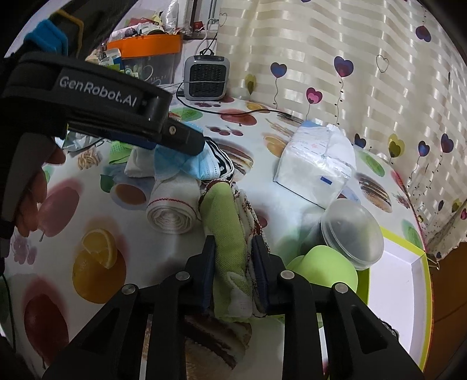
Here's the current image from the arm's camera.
[request] Across, is the rolled white towel bigger than 9.6cm? (Y/N)
[reply] N
